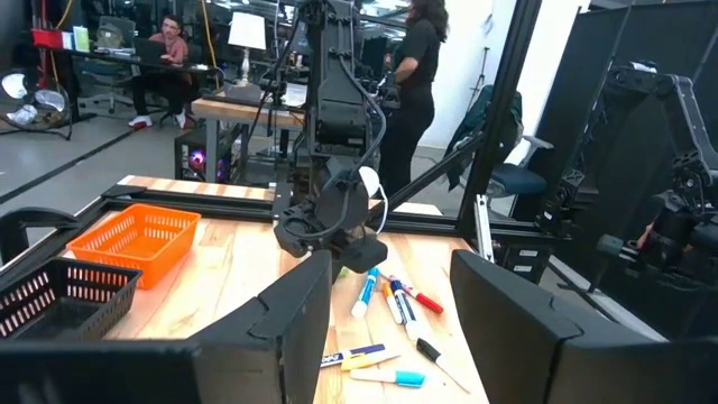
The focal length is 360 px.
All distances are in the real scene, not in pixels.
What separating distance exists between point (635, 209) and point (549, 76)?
1296mm

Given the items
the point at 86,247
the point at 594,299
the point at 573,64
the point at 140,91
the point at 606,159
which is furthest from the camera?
the point at 140,91

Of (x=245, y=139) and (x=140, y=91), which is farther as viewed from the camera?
(x=140, y=91)

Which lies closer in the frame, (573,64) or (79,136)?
(573,64)

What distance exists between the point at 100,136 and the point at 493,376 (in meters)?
4.563

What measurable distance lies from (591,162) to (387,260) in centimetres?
47.2

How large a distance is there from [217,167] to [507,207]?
2.215m

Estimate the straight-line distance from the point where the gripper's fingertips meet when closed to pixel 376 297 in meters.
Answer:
0.468

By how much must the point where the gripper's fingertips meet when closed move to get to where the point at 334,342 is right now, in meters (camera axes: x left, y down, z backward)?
(0.044, 0.154, -0.348)

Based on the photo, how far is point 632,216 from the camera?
80.59 inches

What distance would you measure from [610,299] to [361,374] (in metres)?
2.314

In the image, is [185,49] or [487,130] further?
[185,49]

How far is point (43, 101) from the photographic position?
3.415 meters

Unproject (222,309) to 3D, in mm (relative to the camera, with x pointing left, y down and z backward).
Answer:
(185, 138, -482)

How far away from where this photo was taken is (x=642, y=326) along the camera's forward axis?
1938 mm

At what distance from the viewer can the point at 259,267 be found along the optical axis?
1.918 ft

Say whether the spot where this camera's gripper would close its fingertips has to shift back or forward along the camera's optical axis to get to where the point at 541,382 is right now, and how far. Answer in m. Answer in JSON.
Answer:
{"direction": "back", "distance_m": 0.046}

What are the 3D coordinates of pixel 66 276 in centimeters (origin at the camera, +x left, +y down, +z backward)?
(36.0, 8.7, -44.0)

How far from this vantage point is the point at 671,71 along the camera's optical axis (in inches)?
75.28

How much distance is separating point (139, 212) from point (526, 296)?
65.5 centimetres

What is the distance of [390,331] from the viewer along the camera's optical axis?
494 millimetres

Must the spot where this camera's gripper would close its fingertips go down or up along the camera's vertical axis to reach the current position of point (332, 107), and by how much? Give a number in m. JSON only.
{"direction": "up", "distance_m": 0.139}

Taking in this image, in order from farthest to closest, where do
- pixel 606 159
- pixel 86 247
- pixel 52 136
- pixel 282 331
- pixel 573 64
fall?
pixel 52 136 → pixel 573 64 → pixel 606 159 → pixel 86 247 → pixel 282 331

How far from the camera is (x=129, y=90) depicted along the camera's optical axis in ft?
13.736

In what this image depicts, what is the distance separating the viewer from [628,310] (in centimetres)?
203.9

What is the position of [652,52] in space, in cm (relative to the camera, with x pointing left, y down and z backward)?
(-163.6, -86.1, -202.1)

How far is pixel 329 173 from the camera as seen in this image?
16.67 inches
